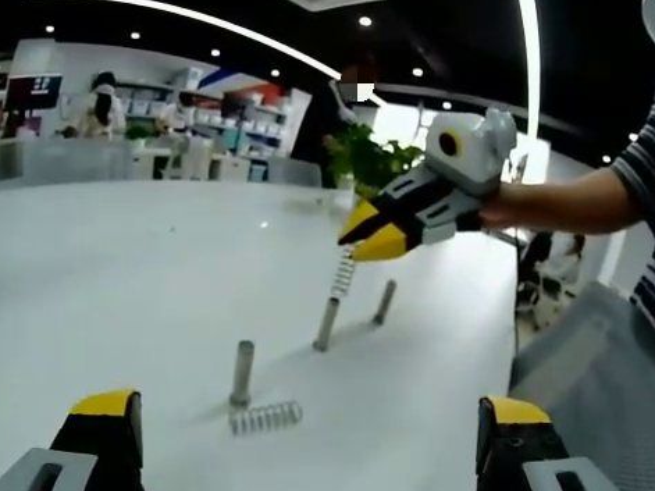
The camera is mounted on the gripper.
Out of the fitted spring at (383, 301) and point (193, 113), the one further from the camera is point (193, 113).
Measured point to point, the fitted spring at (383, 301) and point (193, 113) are 482.3 centimetres apart.
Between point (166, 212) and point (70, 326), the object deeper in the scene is point (166, 212).
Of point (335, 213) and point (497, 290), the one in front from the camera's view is point (497, 290).
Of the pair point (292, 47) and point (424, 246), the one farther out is point (292, 47).
